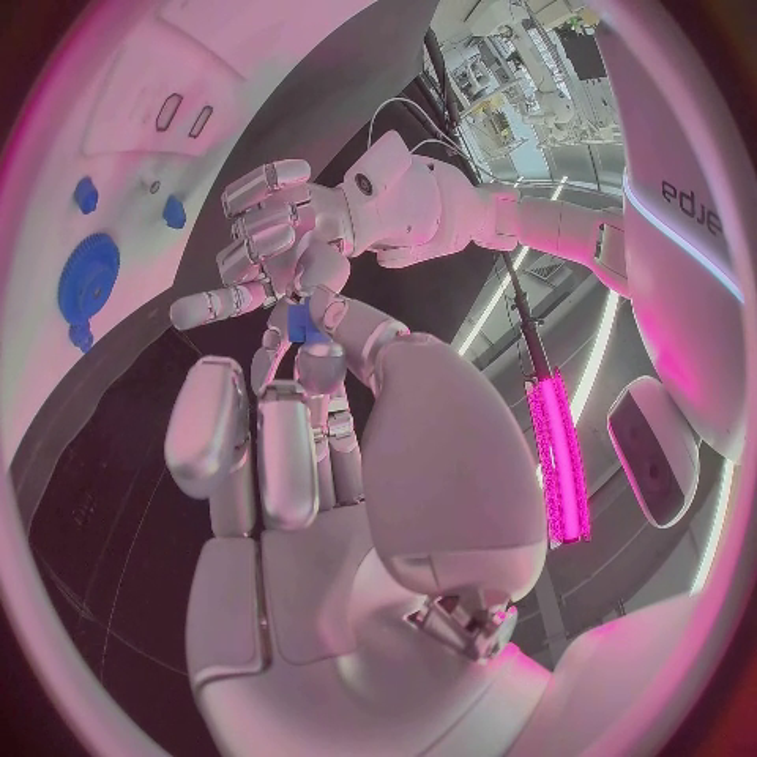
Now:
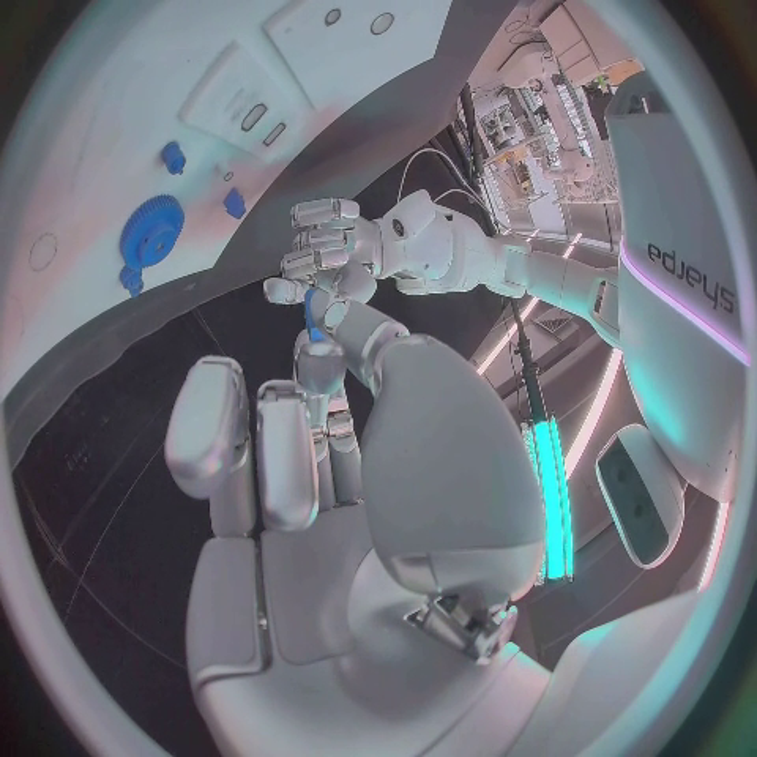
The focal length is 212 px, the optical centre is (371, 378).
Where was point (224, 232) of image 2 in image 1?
[173, 246]
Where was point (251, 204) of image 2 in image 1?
[197, 206]
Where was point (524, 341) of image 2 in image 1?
[520, 295]
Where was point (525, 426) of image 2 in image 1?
[529, 385]
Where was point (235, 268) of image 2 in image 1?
[201, 278]
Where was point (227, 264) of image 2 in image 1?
[189, 276]
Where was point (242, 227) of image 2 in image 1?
[194, 233]
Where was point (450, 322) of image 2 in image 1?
[440, 284]
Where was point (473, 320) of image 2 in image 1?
[465, 278]
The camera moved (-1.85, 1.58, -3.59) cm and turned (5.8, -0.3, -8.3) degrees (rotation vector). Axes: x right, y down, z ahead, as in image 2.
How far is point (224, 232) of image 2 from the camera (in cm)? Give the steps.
Same point in image 1: (173, 246)
Lens distortion: too large to triangulate
Depth ≈ 21.9 cm
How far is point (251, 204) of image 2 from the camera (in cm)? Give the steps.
Same point in image 1: (197, 206)
Lens distortion: too large to triangulate
Depth ≈ 21.7 cm
